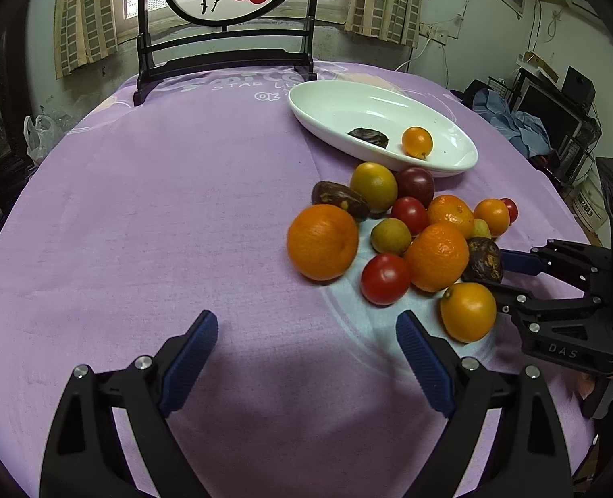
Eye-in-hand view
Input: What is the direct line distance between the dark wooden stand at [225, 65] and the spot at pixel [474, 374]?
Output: Best guess: 56.1 cm.
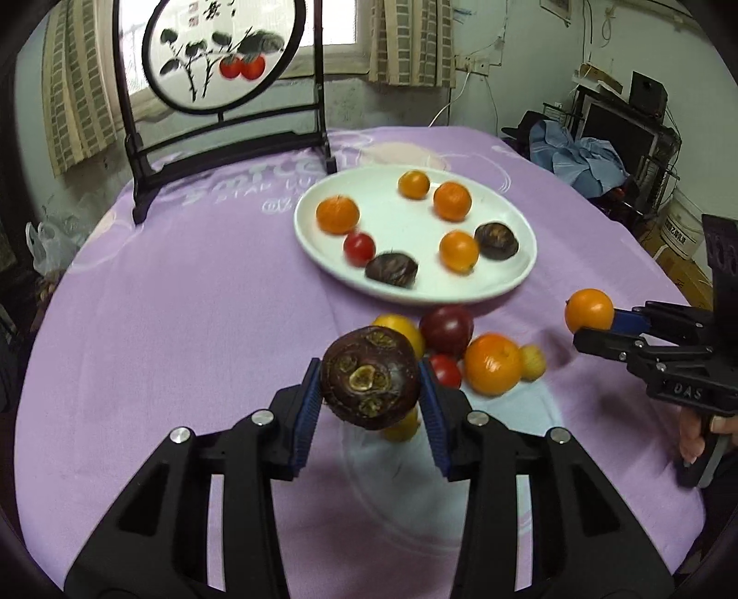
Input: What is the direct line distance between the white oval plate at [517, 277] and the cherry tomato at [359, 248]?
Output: Best guess: 13.8 cm.
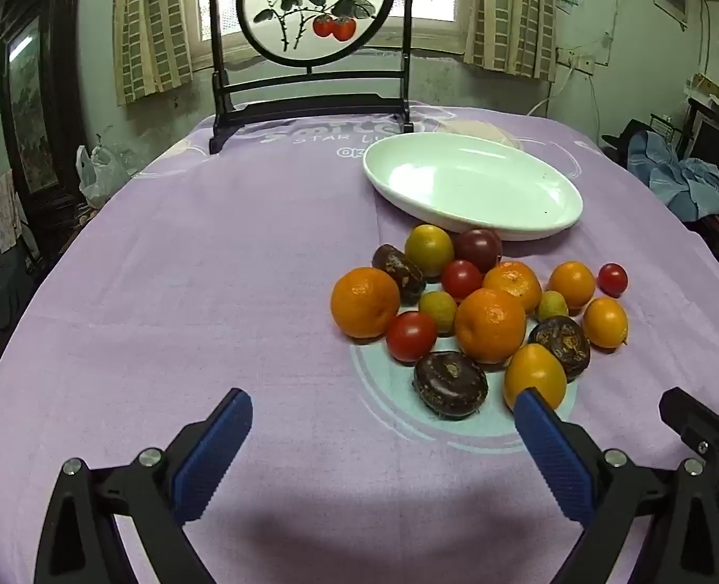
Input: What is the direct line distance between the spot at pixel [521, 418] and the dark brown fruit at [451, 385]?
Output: Best guess: 5.9 cm.
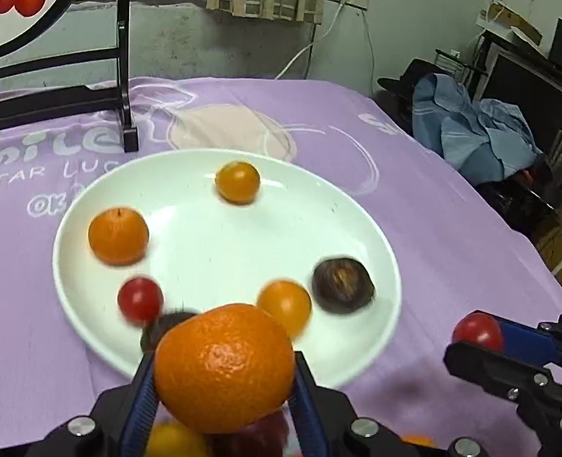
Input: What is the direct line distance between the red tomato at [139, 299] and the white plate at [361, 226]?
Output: Best guess: 19.7 cm.
